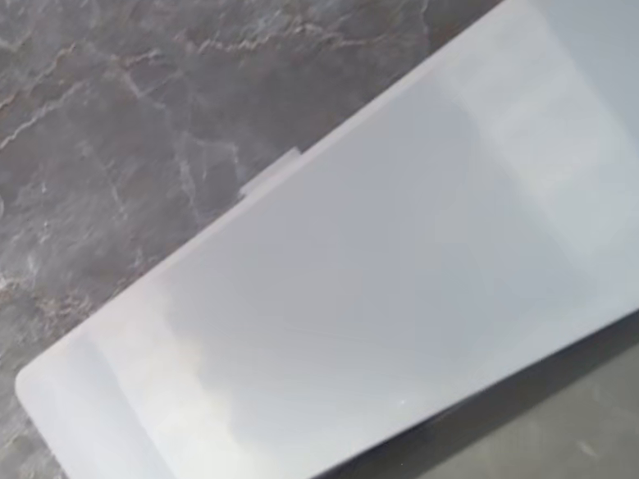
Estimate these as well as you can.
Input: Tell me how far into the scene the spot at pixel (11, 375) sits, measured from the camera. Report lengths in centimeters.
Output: 17.9 cm from the camera.
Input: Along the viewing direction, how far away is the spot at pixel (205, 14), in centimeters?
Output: The spot at pixel (205, 14) sits about 15.6 cm away.
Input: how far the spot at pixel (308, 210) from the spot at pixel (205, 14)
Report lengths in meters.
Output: That's roughly 0.063 m.
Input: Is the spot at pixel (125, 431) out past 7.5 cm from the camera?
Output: Yep.
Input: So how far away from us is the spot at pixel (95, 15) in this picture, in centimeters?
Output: 15.8 cm, roughly.
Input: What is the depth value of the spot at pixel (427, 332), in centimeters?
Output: Depth: 14.3 cm.
